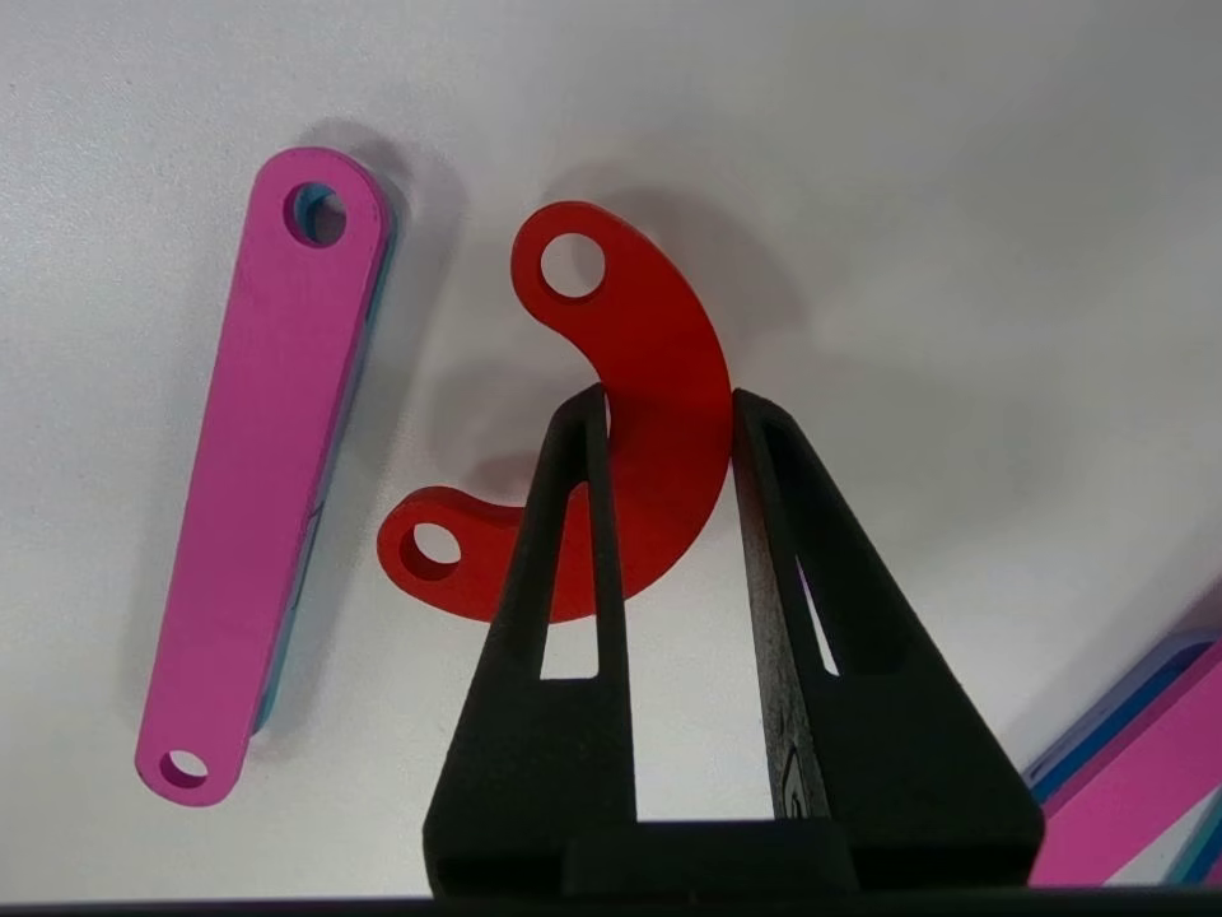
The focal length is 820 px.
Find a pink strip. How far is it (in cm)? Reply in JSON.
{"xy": [301, 284], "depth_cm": 12.5}
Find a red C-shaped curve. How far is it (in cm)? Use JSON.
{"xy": [635, 326], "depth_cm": 12.1}
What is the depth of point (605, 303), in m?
0.121
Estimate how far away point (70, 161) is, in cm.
13.1
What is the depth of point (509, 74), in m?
0.124
